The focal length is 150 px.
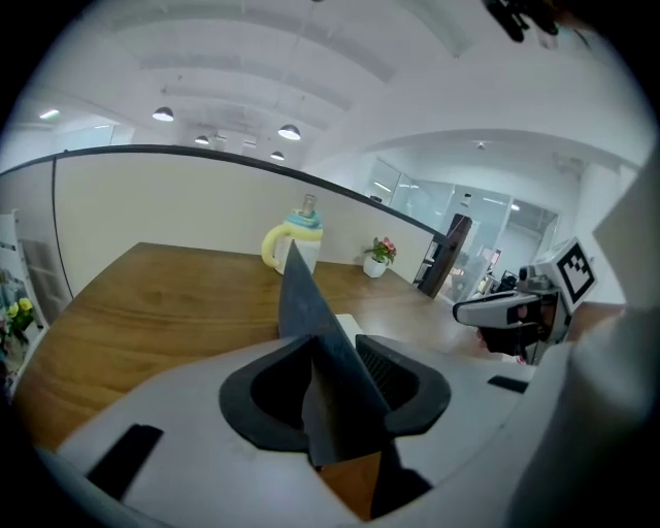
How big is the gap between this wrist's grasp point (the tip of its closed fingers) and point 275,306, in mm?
217

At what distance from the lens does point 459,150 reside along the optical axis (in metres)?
2.344

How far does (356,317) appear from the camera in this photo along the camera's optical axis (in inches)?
13.10

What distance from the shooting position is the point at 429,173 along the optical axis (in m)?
3.108

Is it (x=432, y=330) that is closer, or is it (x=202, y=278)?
(x=202, y=278)

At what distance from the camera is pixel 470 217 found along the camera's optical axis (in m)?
2.429

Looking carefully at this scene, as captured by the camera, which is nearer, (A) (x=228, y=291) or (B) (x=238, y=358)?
(B) (x=238, y=358)

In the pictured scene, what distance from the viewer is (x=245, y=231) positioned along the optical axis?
1.378 feet

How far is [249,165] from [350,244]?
1.419 feet

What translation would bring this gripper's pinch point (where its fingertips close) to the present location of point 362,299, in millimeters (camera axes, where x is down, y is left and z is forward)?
(52, -70, 300)

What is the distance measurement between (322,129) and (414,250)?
16.523 feet

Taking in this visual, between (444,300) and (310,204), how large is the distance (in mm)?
3465

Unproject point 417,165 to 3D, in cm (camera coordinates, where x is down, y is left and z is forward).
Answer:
(-245.4, -213.6, 334.2)

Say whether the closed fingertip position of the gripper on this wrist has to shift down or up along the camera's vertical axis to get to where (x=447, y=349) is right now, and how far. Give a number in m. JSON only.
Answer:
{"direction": "down", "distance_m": 0.157}

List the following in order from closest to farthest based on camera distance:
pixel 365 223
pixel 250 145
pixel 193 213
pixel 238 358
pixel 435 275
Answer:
pixel 238 358 < pixel 193 213 < pixel 365 223 < pixel 435 275 < pixel 250 145

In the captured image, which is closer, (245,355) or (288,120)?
(245,355)

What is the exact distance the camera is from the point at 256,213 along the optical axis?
1.357 feet

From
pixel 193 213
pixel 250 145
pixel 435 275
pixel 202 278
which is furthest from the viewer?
pixel 250 145

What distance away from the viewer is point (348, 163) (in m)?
3.233

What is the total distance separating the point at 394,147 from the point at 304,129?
3297 mm

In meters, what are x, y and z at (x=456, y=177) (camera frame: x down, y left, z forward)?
(-1.782, -2.621, 2.581)

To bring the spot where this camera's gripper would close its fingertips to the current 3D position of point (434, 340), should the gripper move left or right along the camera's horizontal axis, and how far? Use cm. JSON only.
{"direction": "right", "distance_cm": 23.6}

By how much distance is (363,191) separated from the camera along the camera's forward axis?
323.6cm

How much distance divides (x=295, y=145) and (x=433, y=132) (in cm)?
465.5

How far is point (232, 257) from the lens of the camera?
15.69 inches

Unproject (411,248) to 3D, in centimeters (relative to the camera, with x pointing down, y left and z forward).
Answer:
(-7.0, -42.2, 78.7)

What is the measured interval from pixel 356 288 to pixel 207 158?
55.5 cm
